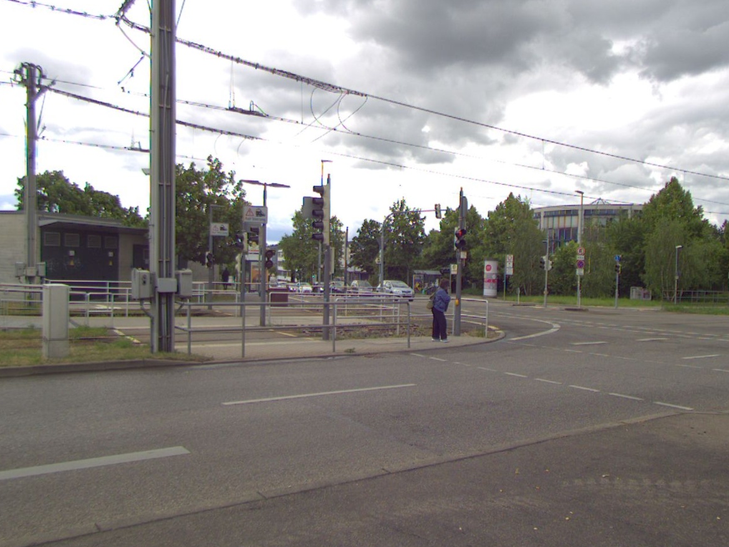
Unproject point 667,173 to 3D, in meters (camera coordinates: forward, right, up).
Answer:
(67.77, 33.12, 10.47)

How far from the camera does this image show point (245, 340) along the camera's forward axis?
541 inches

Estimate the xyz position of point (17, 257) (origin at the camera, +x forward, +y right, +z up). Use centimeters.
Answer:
(2665, -1517, 66)

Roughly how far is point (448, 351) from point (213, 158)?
79.1ft

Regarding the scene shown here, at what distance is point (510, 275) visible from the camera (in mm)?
62875

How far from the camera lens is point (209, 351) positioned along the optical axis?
11.2 m

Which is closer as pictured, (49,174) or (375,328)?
(375,328)

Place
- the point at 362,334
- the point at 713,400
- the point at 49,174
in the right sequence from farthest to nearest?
1. the point at 49,174
2. the point at 362,334
3. the point at 713,400

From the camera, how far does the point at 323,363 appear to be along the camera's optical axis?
10444mm

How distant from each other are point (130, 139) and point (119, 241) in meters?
12.1

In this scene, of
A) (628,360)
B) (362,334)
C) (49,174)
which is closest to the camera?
(628,360)

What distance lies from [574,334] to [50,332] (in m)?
13.6

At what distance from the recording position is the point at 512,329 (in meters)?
18.8

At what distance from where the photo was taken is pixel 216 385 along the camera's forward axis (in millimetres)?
8138

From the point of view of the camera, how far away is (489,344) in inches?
554

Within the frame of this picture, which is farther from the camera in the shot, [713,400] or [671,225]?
[671,225]

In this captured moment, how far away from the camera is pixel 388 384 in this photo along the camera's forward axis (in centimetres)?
853

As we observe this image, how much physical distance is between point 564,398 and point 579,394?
0.49 metres

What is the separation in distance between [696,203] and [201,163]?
55.3m

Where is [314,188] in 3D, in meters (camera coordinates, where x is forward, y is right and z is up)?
(14.89, -1.22, 1.99)

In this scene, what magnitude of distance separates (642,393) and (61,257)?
26.5 metres

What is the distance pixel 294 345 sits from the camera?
12.6 metres

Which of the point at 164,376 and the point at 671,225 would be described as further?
the point at 671,225
